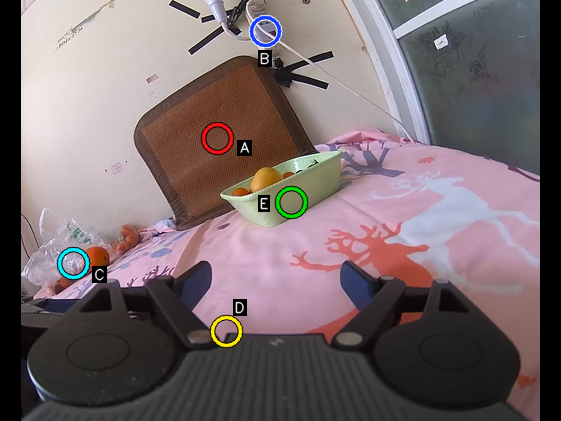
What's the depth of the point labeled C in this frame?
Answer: Approximately 48.1 cm
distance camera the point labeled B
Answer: Approximately 43.1 cm
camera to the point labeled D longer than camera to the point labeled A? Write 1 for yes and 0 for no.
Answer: 0
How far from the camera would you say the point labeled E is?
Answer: Approximately 32.8 cm
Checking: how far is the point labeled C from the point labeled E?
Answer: Approximately 59.2 cm
